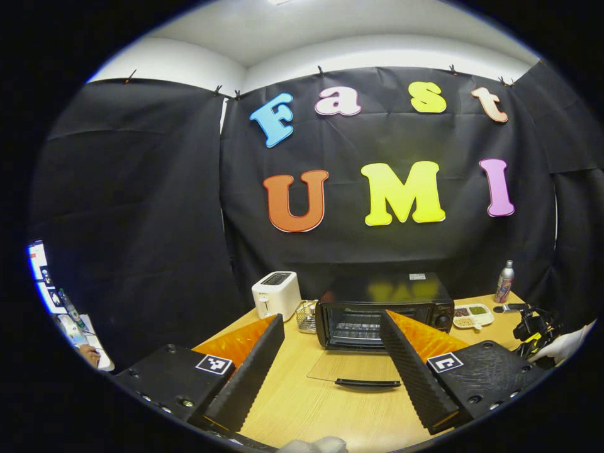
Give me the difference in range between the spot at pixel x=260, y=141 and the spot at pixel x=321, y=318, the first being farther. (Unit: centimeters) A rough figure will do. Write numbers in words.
Forty-eight centimetres
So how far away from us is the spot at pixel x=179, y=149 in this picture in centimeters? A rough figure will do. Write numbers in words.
Seventy-three centimetres
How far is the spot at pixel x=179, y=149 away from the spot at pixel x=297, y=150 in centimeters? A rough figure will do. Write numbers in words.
Fifty-six centimetres
